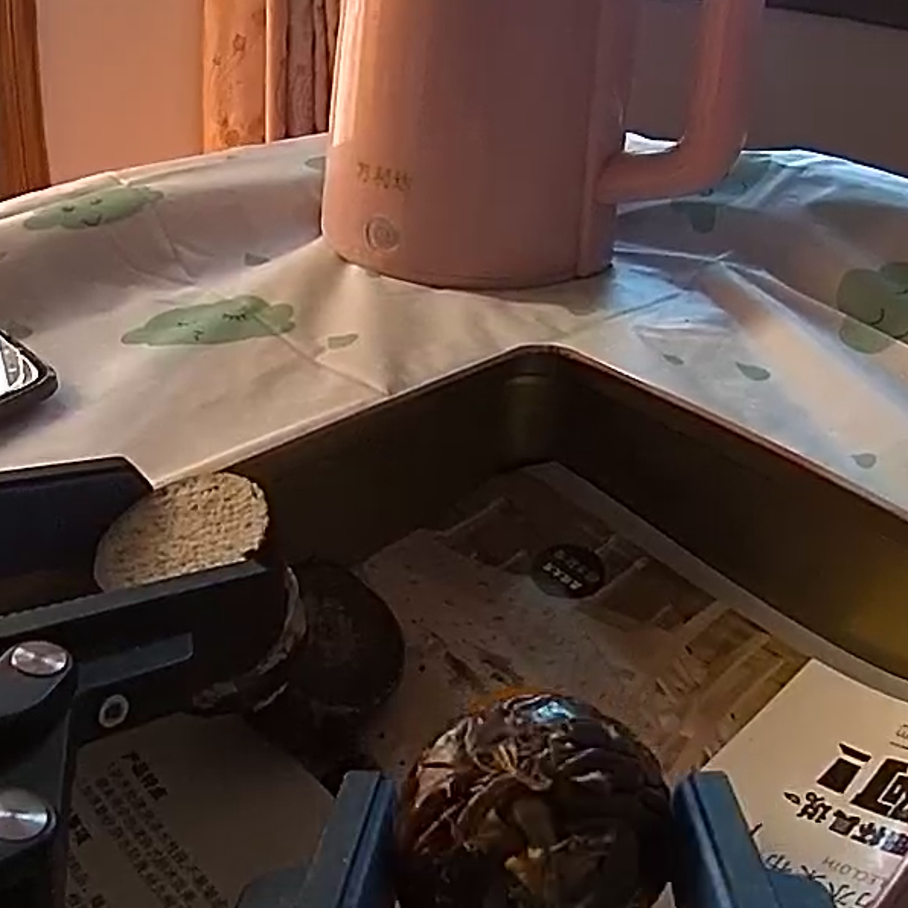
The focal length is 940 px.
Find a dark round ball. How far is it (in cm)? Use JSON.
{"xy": [529, 832], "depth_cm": 9.9}
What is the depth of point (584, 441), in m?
0.249
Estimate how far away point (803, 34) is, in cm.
117.6
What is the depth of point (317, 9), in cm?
82.1
